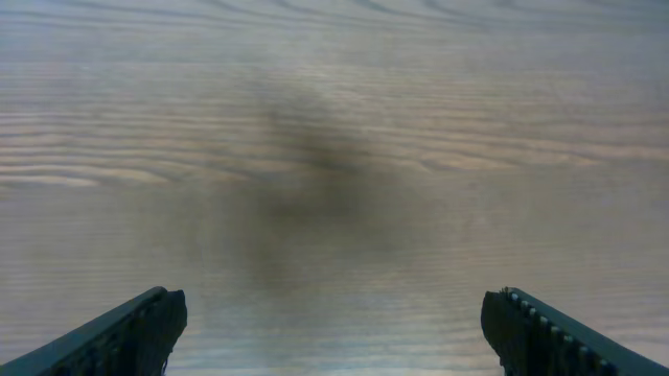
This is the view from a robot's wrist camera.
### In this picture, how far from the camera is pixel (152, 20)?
15.1 inches.

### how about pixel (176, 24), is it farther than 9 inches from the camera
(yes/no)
Yes

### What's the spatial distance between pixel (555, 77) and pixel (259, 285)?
About 16.1 inches apart.

